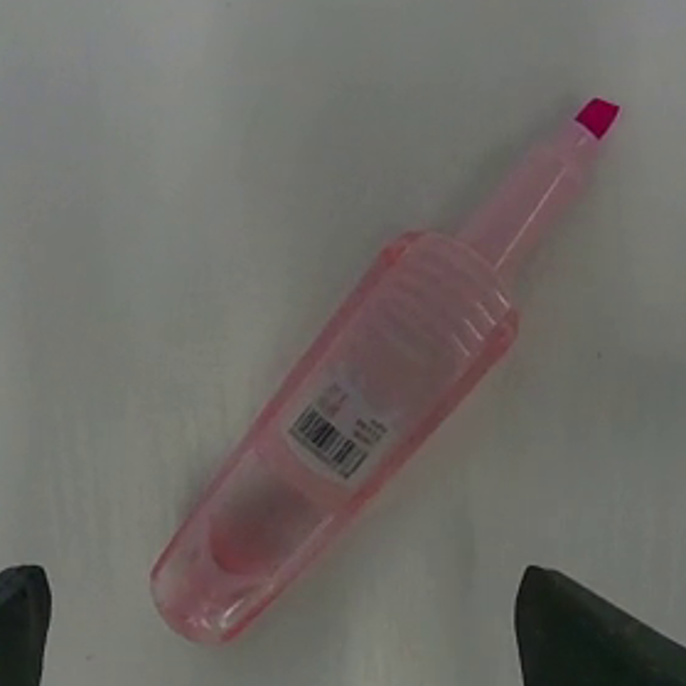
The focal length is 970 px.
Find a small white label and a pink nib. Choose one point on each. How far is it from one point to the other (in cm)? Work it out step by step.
Small white label: pixel (335, 429), depth ≈ 16.1 cm
Pink nib: pixel (596, 116), depth ≈ 15.1 cm
Difference in the image plane ≈ 6.4 cm
Depth difference = 16.1 - 15.1 = 1.0 cm
Total distance = √(difference in the image plane² + depth difference²) = √(6.4² + 1.0²) = 6.5 cm
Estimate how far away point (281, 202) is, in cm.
17.1
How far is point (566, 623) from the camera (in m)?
0.123
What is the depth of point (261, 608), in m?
0.177
